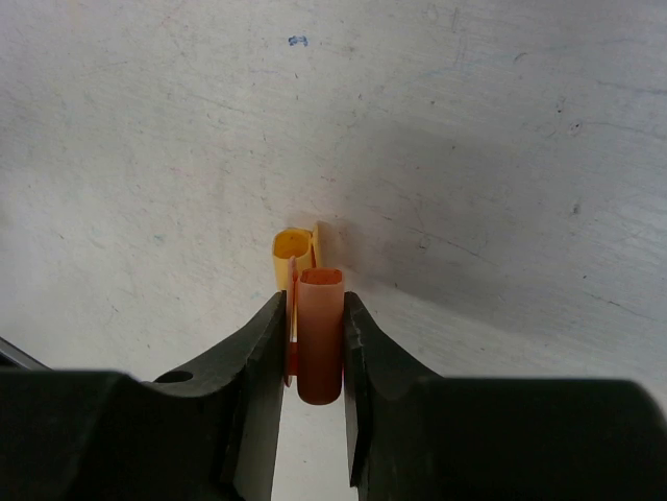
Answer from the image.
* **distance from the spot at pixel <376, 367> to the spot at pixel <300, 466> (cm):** 22.0
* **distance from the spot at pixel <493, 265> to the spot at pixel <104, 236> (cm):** 21.2
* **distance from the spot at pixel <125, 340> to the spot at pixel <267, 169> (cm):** 20.8
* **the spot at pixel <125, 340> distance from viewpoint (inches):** 11.6
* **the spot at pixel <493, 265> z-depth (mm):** 134
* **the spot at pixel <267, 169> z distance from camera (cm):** 15.7
